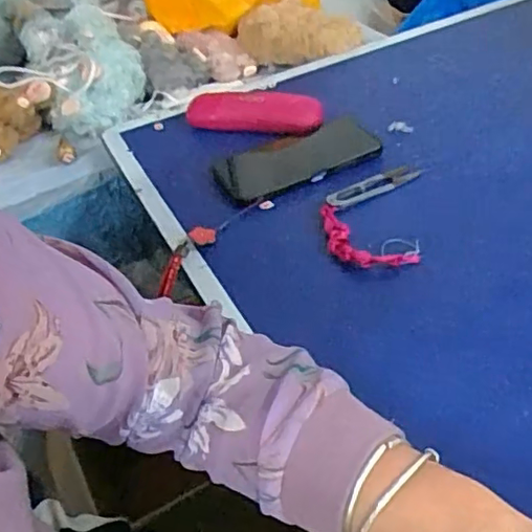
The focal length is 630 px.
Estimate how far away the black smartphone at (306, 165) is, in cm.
64.3
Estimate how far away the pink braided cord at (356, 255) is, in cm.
54.4
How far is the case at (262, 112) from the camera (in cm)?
69.3
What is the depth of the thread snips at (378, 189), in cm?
60.8
